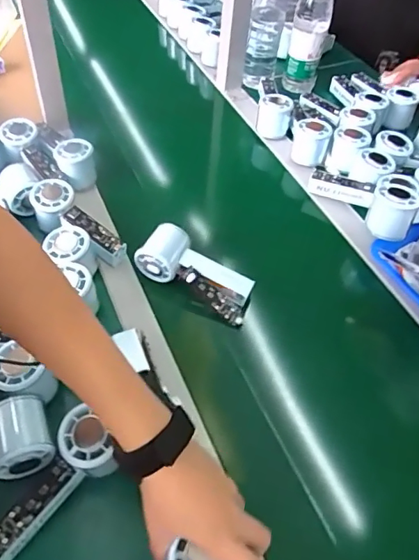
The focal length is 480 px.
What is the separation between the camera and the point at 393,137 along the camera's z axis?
75.6 centimetres

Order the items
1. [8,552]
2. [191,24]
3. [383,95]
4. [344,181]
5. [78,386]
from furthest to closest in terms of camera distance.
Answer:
[191,24]
[383,95]
[344,181]
[8,552]
[78,386]

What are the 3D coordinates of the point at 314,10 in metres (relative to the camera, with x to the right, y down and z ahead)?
(0.188, -0.485, 0.834)

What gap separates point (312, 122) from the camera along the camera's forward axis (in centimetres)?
76.6

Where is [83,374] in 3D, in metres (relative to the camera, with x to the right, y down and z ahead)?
(-0.092, 0.067, 0.356)

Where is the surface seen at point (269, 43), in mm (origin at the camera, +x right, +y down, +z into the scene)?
(108, -430, 847)

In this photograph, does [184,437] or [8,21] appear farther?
[8,21]

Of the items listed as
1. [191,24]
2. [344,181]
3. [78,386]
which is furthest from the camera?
[191,24]

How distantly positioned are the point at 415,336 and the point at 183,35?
0.759 meters

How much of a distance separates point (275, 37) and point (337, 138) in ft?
0.789

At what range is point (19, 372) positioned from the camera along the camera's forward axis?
0.487m

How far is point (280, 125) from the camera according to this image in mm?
805

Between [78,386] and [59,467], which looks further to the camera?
[59,467]

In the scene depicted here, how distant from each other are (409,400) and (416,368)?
6.4cm

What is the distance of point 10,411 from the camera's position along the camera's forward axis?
483 millimetres

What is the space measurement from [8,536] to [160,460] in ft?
0.580

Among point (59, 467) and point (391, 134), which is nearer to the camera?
point (59, 467)

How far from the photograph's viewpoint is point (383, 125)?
83.0 centimetres

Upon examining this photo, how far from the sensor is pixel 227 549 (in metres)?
0.400

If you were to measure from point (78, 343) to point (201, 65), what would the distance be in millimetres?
776

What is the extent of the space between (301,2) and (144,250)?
0.565 meters

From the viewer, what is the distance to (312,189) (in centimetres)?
74.1

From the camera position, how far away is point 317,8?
82.8cm
